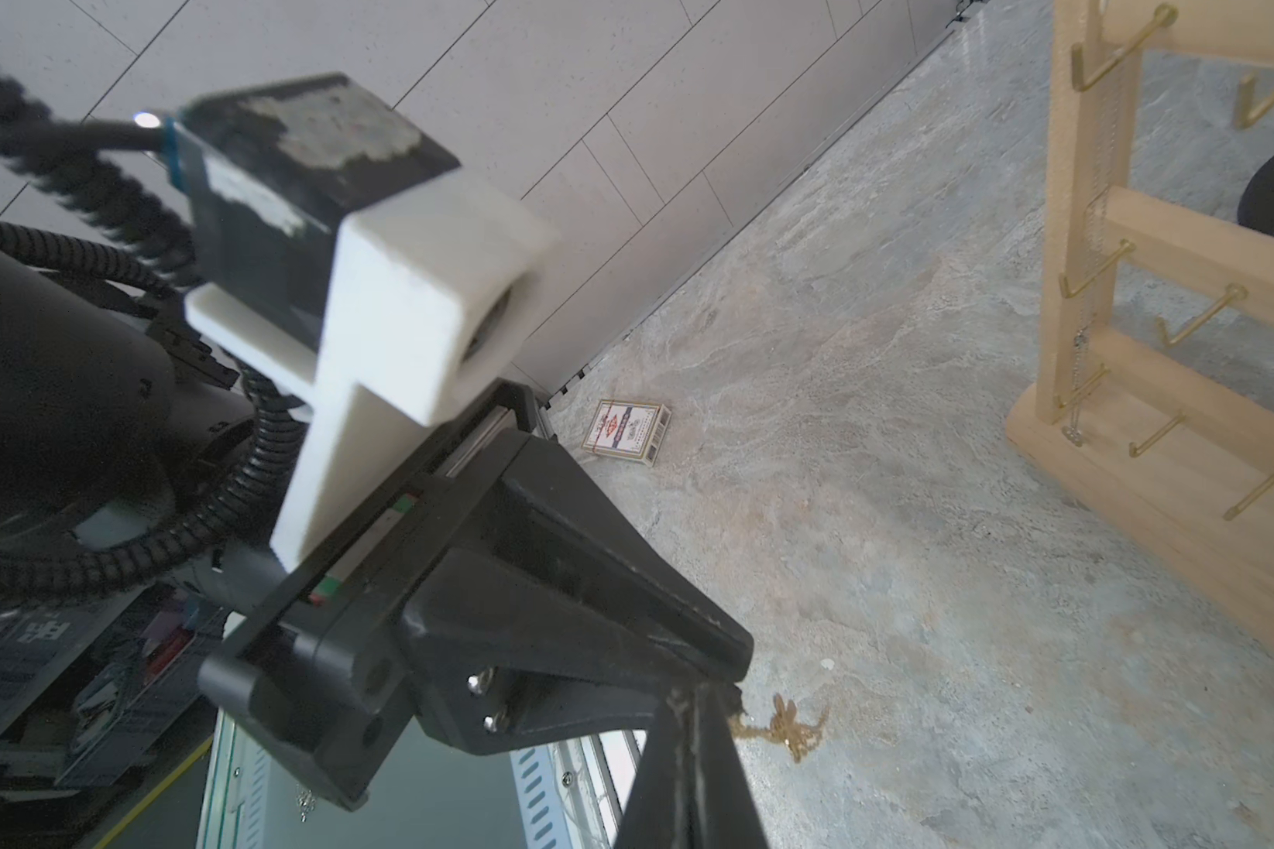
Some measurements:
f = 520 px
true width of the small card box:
0.06 m.
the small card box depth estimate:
0.56 m.
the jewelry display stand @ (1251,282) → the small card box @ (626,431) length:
0.46 m.
